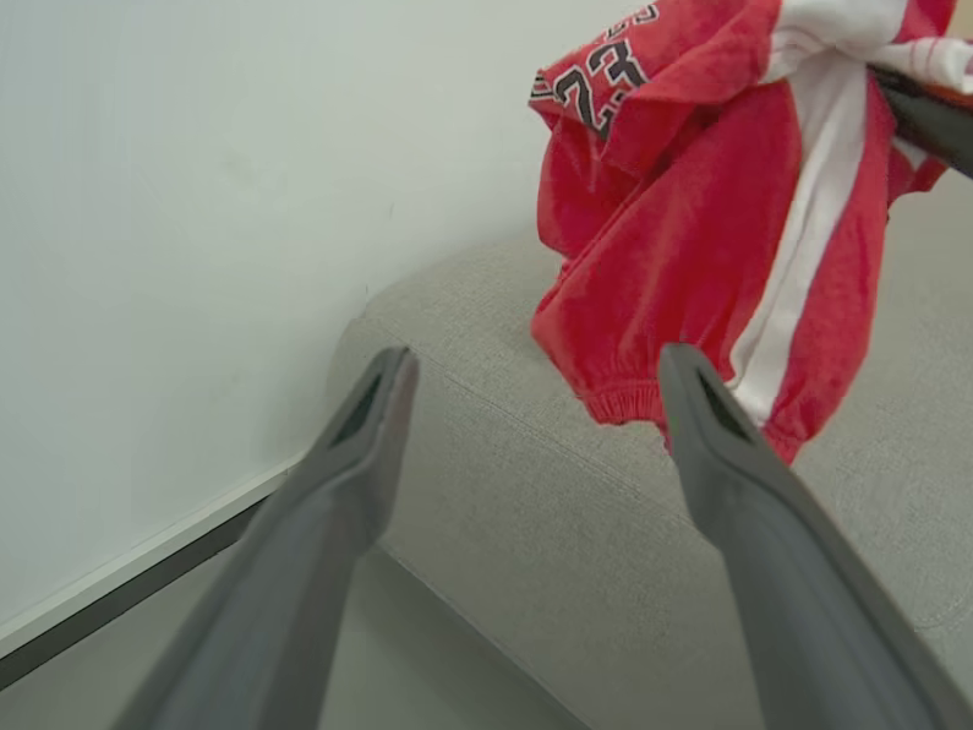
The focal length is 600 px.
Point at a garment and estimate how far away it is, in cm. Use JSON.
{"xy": [732, 168], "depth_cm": 18.6}
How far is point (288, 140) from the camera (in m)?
0.594
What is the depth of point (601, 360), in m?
0.226
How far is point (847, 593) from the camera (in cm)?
6.1
